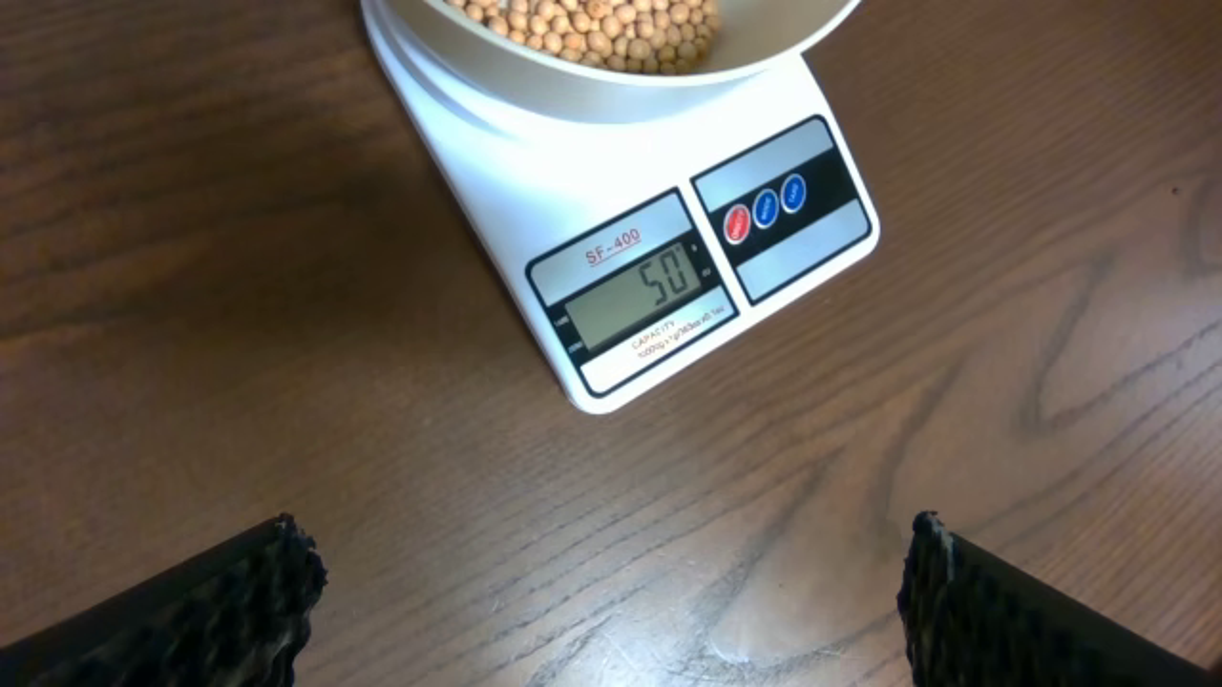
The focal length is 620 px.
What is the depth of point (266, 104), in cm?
22.1
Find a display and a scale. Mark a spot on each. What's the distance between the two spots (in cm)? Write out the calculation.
Display: pixel (655, 285), depth ~ 23.1 cm
Scale: pixel (663, 226), depth ~ 23.2 cm
Difference across the image ~ 2.2 cm
Depth difference = 23.2 - 23.1 = 0.1 cm
Straight-line distance = sqrt(difference across the image**2 + depth difference**2) = sqrt(2.2**2 + 0.1**2) = 2.2 cm
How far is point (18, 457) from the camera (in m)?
0.192
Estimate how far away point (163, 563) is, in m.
0.197
